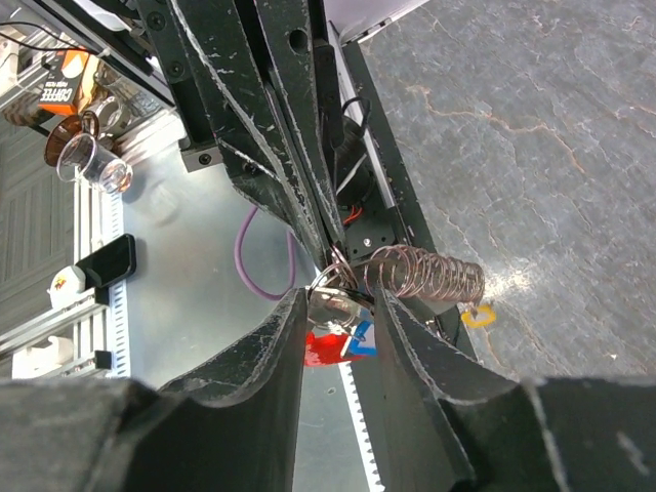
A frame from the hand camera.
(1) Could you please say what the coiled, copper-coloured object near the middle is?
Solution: It is a coil of thin, copper-coloured wire that looks like a spring.
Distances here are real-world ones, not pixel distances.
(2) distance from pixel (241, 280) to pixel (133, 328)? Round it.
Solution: approx. 21 centimetres
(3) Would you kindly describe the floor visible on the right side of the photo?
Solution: It is a grey floor with a cracked, stone-like pattern.
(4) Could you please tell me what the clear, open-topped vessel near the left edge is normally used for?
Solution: Holding drinks
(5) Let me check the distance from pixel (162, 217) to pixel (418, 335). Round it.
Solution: approx. 72 centimetres
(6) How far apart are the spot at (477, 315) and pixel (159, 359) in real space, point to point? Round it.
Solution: approx. 46 centimetres
